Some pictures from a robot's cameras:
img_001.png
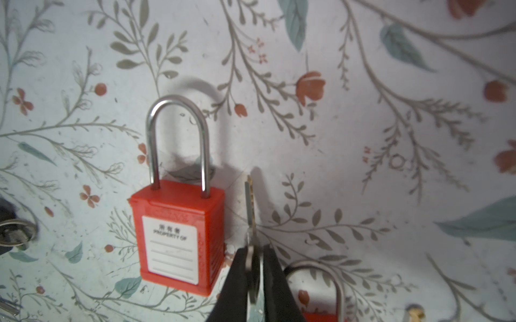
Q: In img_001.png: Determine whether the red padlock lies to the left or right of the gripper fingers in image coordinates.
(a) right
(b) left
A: (b) left
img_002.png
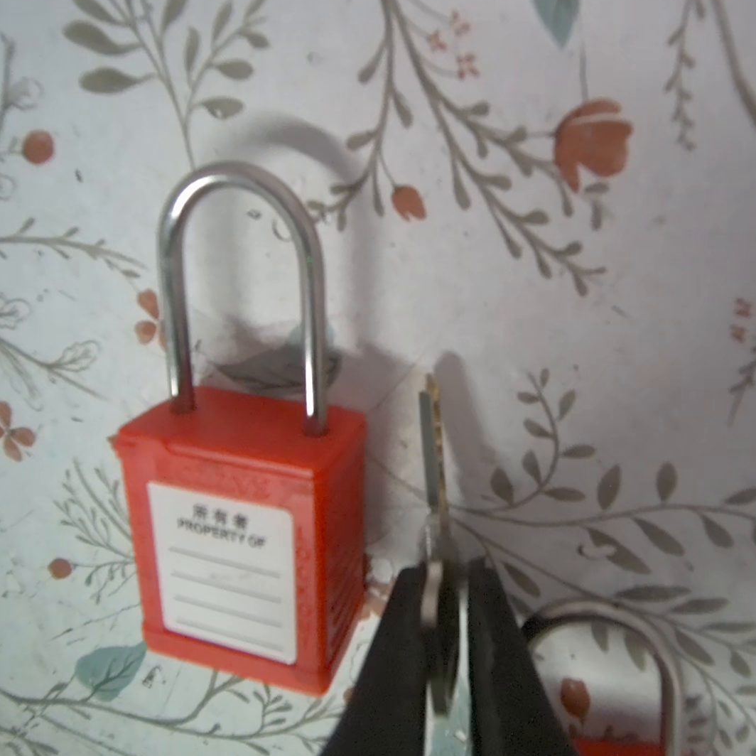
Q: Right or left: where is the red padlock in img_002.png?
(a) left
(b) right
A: (a) left
